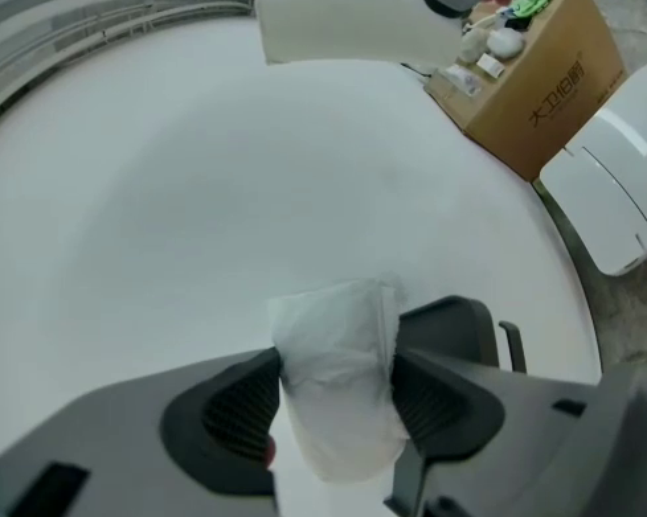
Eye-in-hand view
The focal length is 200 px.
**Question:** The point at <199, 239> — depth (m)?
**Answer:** About 0.165 m.

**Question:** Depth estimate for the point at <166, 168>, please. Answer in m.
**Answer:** About 0.184 m.

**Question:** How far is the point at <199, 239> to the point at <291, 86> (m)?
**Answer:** About 0.430 m.

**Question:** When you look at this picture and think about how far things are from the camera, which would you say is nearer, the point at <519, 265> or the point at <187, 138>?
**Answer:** The point at <187, 138>.

